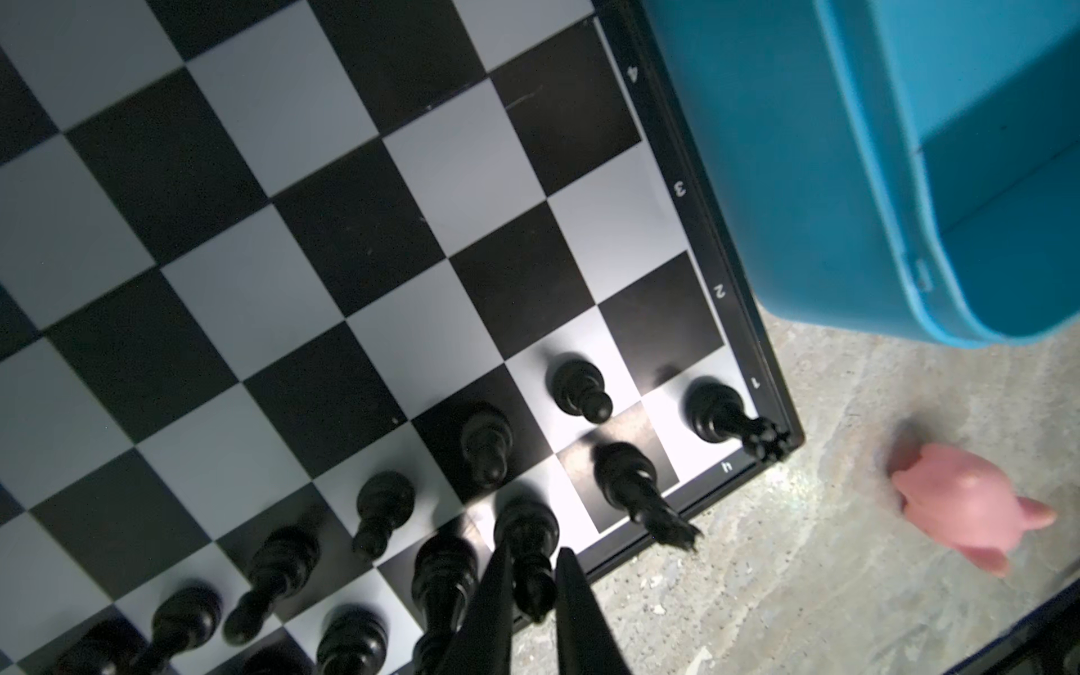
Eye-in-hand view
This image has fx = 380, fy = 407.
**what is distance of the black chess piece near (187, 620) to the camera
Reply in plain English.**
The black chess piece near (187, 620) sits about 10 centimeters away.

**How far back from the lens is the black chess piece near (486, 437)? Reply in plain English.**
10 centimeters or so.

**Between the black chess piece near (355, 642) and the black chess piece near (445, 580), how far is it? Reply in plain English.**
Close to 3 centimeters.

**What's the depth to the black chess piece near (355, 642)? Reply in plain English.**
About 11 centimeters.

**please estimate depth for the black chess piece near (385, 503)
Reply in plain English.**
Maybe 10 centimeters.

